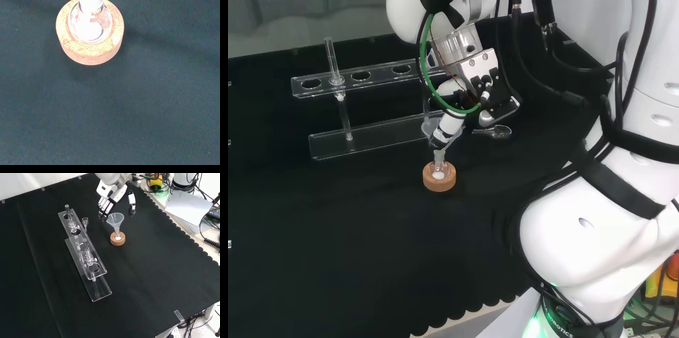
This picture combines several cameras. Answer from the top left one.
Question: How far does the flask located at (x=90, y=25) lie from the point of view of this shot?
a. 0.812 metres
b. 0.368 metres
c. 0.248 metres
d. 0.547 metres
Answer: c

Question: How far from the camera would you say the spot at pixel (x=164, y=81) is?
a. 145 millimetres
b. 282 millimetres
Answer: b

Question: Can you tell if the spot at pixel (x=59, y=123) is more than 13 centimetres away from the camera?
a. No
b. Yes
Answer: b

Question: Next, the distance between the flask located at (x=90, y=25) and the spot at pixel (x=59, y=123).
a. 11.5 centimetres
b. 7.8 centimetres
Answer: a

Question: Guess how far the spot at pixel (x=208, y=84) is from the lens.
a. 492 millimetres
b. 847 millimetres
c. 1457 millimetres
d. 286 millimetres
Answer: d

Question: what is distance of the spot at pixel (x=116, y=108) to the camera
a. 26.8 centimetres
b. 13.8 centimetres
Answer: a

